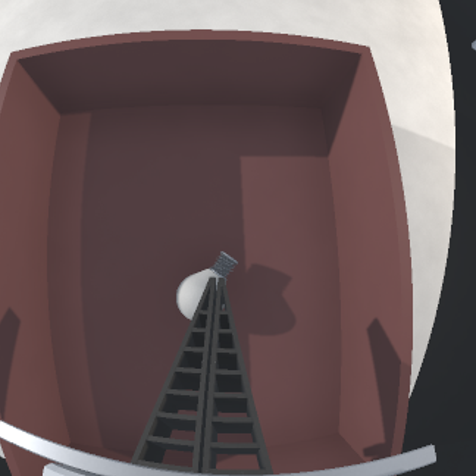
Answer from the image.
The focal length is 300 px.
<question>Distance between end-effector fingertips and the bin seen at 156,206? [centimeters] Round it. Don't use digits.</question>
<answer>Eleven centimetres.</answer>
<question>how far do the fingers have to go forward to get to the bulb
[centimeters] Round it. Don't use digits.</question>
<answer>Three centimetres.</answer>
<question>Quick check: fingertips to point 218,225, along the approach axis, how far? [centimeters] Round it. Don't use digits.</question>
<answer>Eight centimetres.</answer>
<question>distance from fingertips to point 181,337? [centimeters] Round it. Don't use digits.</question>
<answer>Ten centimetres.</answer>
